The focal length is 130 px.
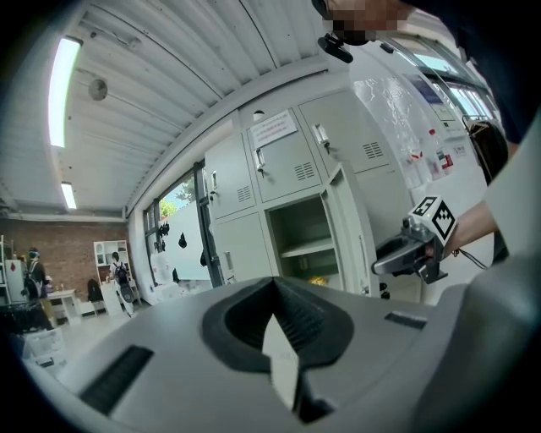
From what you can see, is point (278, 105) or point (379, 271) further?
point (278, 105)

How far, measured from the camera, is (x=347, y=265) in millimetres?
400

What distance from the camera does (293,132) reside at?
1.649 feet

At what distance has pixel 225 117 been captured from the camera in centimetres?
124.2

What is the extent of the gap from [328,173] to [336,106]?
342 millimetres

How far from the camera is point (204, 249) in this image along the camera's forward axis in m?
1.553

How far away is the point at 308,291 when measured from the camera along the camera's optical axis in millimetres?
77

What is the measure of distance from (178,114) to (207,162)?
1.295 metres

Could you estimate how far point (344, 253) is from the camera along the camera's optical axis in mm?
414

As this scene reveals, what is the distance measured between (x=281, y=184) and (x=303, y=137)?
230mm

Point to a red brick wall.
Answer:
[51, 241]

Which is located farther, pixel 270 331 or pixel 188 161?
pixel 188 161

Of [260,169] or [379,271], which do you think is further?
[260,169]

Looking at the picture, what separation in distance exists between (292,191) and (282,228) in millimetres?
307

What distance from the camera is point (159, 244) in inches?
58.46

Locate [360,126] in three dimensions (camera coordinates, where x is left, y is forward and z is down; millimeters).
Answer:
(-367, 400, -368)

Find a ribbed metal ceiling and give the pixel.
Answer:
[170, 68]

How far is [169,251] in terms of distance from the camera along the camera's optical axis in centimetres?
213.9

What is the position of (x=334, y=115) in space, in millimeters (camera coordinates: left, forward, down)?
(-272, 438, -436)
